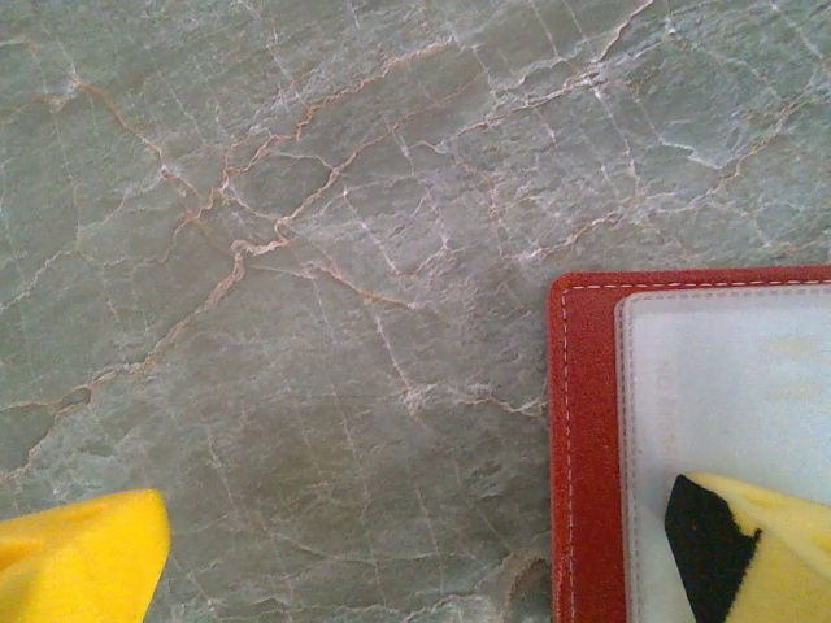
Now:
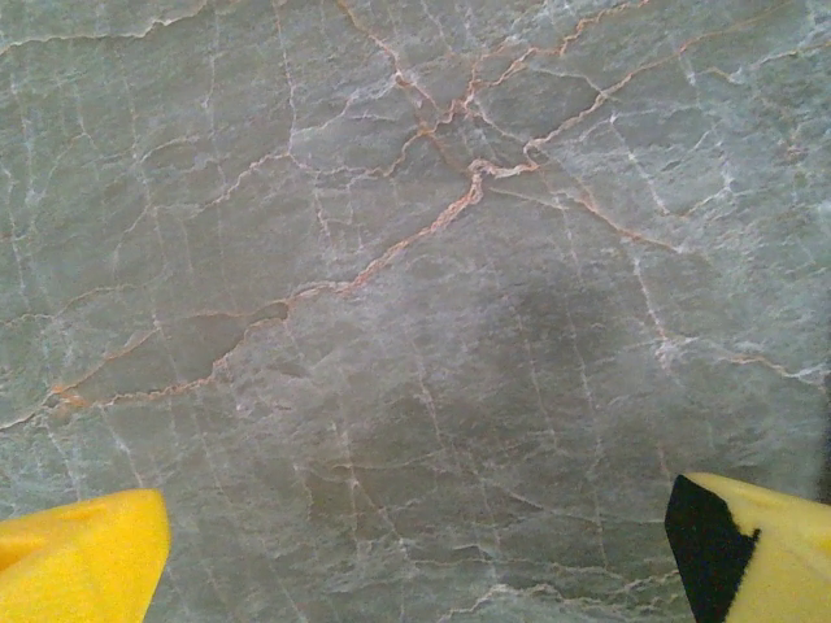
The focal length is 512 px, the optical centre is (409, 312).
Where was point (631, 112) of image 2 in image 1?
[360, 185]
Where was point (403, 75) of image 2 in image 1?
[168, 169]
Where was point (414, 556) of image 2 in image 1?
[222, 614]
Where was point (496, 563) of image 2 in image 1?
[292, 612]
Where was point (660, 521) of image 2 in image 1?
[426, 555]
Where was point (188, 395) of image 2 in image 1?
[9, 485]
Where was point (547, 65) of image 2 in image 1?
[286, 149]
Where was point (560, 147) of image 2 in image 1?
[304, 222]
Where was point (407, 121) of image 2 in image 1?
[175, 210]
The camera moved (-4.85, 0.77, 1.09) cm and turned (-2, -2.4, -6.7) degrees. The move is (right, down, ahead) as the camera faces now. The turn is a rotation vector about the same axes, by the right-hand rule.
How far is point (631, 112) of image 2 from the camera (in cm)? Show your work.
Match in image 1: (360, 185)
Lens distortion: small
Without the rotation = (360, 185) rotated by (2, 2.4, 6.7) degrees = (397, 163)
Shift in x = 397 − 631 = -234 px
Pixels from centre = 397 − 409 = -12 px
Depth = (focal length × move right − pixels from centre × move ahead) / shift = (512 × (-4.85) − (-12) × 1.09) / (-234) = (-2483.2 − (-13.08)) / (-234) = -2470.12 / (-234) = 10.6 cm
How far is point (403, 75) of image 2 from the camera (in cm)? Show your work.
Match in image 1: (168, 169)
Lens distortion: small
Without the rotation = (168, 169) rotated by (2, 2.4, 6.7) degrees = (210, 126)
Shift in x = 210 − 403 = -193 px
Pixels from centre = 210 − 409 = -199 px
Depth = (focal length × move right − pixels from centre × move ahead) / shift = (512 × (-4.85) − (-199) × 1.09) / (-193) = (-2483.2 − (-216.91)) / (-193) = -2266.29 / (-193) = 11.7 cm
